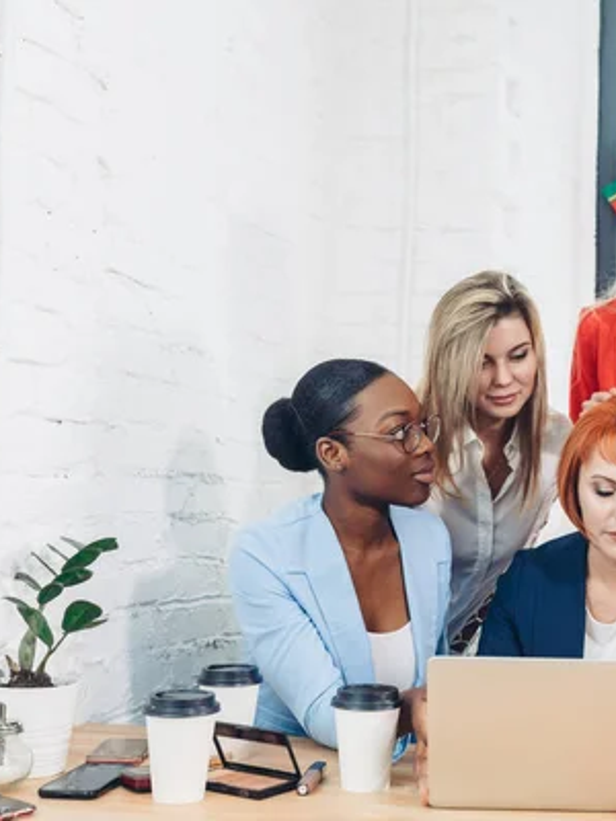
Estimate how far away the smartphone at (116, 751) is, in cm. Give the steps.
Edges: (86, 755), (147, 755)
Actual span parallel to the image plane ≈ 8.1 cm
Span in pixels = 147 - 86 = 61 px
Focal length ≈ 1330 px
Distance from the camera = focal length × actual span / span in pixels = 1330 × 8.1 / 61 = 176.6 cm
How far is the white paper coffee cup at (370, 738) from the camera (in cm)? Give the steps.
Edges: (366, 684), (366, 793)
Actual span parallel to the image plane ≈ 12.9 cm
Span in pixels = 793 - 684 = 109 px
Distance from the camera = focal length × actual span / span in pixels = 1330 × 12.9 / 109 = 157.4 cm
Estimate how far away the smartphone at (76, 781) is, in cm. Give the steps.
Edges: (43, 784), (120, 784)
Actual span parallel to the image plane ≈ 9.2 cm
Span in pixels = 120 - 43 = 77 px
Distance from the camera = focal length × actual span / span in pixels = 1330 × 9.2 / 77 = 158.9 cm
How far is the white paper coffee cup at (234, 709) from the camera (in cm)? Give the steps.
Edges: (209, 665), (243, 757)
Actual span parallel to the image plane ≈ 13.6 cm
Span in pixels = √((243 - 209)² + (757 - 665)²) = 98 px
Distance from the camera = focal length × actual span / span in pixels = 1330 × 13.6 / 98 = 184.6 cm
